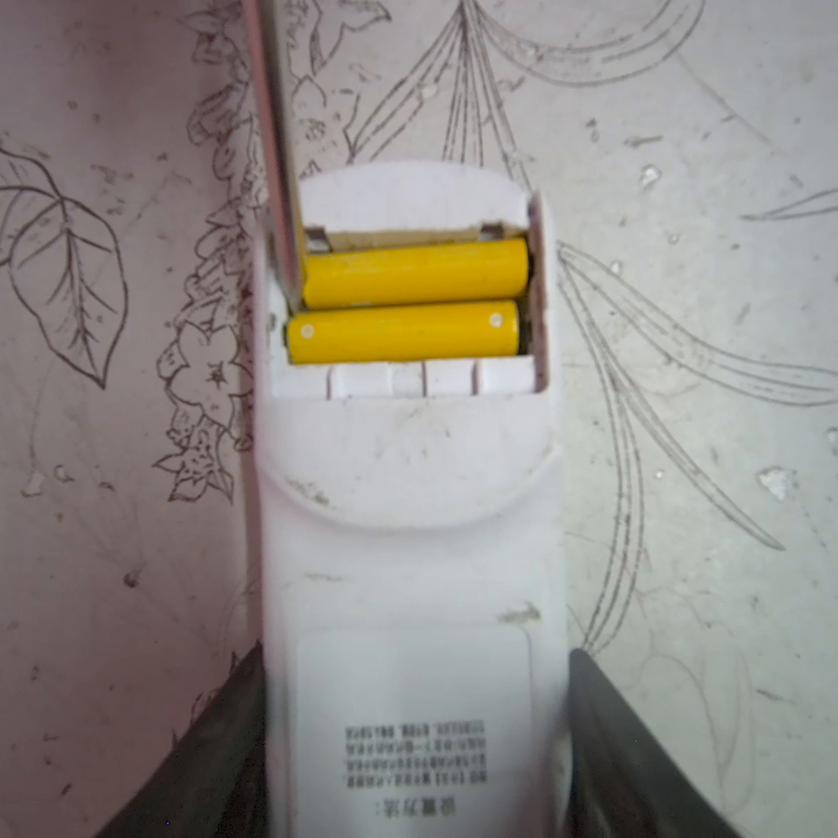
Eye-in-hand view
Q1. Check the distance from my fingertips to the white remote control at x=411, y=552. (Unit: cm) Tell me briefly.
A1. 3.0 cm in a straight line.

